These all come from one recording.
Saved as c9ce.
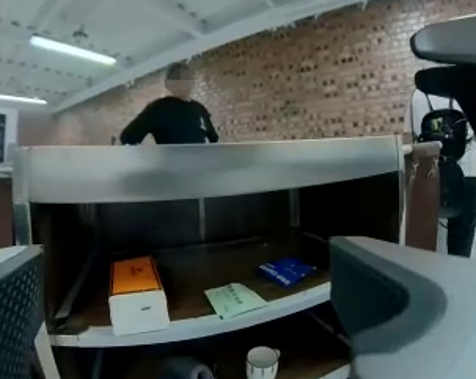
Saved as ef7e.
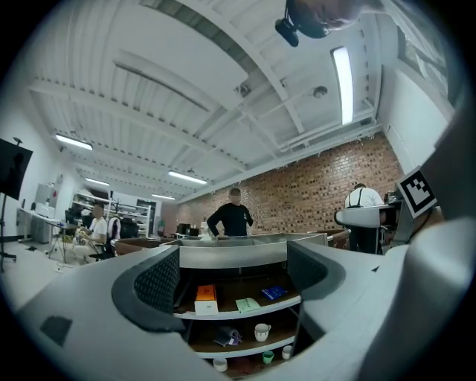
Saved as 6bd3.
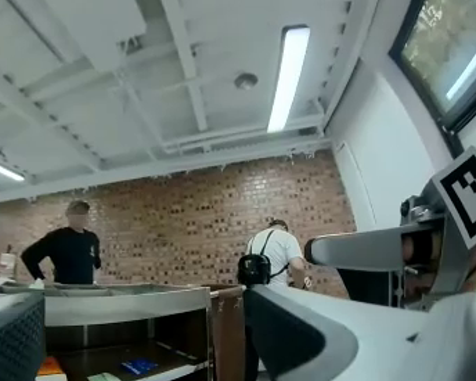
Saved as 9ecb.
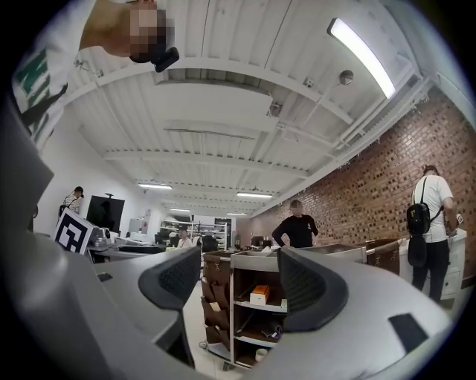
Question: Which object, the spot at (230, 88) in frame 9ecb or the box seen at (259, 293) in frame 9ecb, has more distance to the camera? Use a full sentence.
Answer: From the camera's viewpoint, the farther of the spot at (230, 88) in frame 9ecb and the box seen at (259, 293) in frame 9ecb is the spot at (230, 88) in frame 9ecb.

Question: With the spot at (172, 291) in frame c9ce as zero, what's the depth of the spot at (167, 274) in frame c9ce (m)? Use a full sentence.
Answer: Taking the spot at (172, 291) in frame c9ce as the reference, the spot at (167, 274) in frame c9ce is farther away by 0.08 metres.

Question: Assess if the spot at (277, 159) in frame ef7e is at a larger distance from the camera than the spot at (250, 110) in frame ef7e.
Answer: Yep

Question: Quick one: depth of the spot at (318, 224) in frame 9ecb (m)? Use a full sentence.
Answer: The camera is separated from the spot at (318, 224) in frame 9ecb by 2.41 metres.

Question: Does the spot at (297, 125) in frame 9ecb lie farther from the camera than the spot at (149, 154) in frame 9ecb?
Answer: Nope

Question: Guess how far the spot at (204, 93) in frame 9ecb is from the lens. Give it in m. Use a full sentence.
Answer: Seen from the camera, the spot at (204, 93) in frame 9ecb lies at a depth of 1.01 metres.

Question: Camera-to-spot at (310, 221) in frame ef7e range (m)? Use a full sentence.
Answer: Relative to the camera, the spot at (310, 221) in frame ef7e sits at a depth of 1.90 metres.

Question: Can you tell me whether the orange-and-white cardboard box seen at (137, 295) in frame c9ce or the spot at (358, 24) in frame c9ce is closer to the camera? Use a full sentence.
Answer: Weighing the orange-and-white cardboard box seen at (137, 295) in frame c9ce against the spot at (358, 24) in frame c9ce for camera distance, the nearer is the orange-and-white cardboard box seen at (137, 295) in frame c9ce.

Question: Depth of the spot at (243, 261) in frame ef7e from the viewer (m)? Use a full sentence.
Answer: The spot at (243, 261) in frame ef7e sits 0.38 metres from the camera.

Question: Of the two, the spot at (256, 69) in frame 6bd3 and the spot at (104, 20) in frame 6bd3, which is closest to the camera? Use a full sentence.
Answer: Looking at the spot at (256, 69) in frame 6bd3 and the spot at (104, 20) in frame 6bd3, the camera sits closer to the spot at (104, 20) in frame 6bd3.

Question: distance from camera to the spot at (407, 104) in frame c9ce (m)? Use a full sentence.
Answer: In camera coordinates, the spot at (407, 104) in frame c9ce has a depth of 1.85 metres.

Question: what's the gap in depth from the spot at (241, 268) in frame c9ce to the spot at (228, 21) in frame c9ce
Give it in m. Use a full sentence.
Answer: The extra depth of the spot at (228, 21) in frame c9ce over the spot at (241, 268) in frame c9ce is 1.88 metres.

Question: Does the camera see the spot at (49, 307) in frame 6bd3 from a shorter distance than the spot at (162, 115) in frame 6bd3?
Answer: Yep

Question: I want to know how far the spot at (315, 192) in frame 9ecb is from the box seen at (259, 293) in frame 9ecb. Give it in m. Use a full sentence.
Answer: From the spot at (315, 192) in frame 9ecb to the box seen at (259, 293) in frame 9ecb it is 2.93 metres.

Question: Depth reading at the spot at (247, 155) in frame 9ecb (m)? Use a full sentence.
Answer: Relative to the camera, the spot at (247, 155) in frame 9ecb sits at a depth of 2.50 metres.

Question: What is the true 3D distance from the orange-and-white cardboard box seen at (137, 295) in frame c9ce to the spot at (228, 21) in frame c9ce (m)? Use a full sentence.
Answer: Measured point to point, the orange-and-white cardboard box seen at (137, 295) in frame c9ce and the spot at (228, 21) in frame c9ce are 3.14 metres apart.

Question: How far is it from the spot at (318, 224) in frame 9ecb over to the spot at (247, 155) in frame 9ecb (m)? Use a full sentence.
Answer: A straight line from the spot at (318, 224) in frame 9ecb to the spot at (247, 155) in frame 9ecb would be 2.44 metres long.

